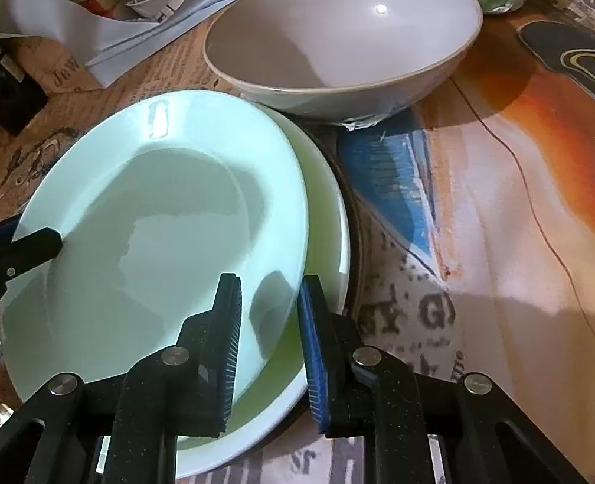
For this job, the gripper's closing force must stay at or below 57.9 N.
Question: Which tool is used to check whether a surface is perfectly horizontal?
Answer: A spirit level

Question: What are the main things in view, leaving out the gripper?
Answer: Plates, a bowl, a patterned table covering

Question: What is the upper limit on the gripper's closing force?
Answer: 57.9 N

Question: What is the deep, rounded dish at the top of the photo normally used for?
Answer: Holding or serving food

Question: The pale green plate at (169, 209) — depth, in mm? A rough figure will do.
Answer: 158 millimetres.

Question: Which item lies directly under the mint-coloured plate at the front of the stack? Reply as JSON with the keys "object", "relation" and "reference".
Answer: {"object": "another pale green plate", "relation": "under", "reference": "mint-coloured plate"}

